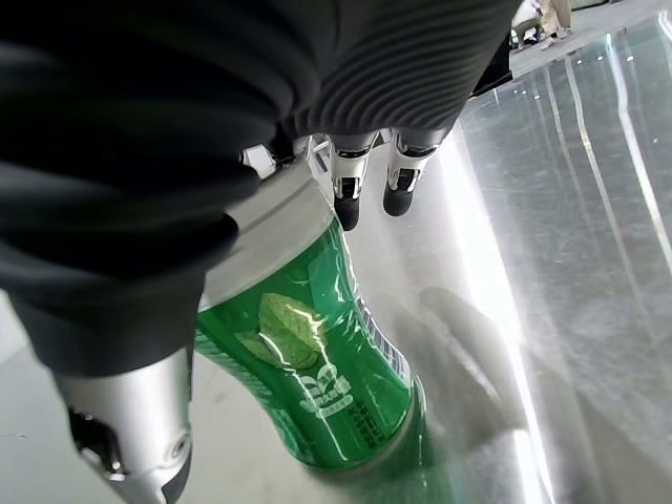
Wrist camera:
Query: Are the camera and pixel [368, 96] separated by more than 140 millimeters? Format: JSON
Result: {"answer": false}
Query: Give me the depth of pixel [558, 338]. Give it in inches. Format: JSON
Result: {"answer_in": 4.7}
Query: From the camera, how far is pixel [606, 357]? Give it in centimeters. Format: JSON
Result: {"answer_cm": 11.0}
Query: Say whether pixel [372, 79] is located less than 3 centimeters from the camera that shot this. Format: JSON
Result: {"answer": false}
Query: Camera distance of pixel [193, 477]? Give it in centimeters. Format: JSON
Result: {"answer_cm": 13.4}
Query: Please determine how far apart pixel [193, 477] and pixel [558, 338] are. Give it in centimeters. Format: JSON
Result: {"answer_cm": 15.0}
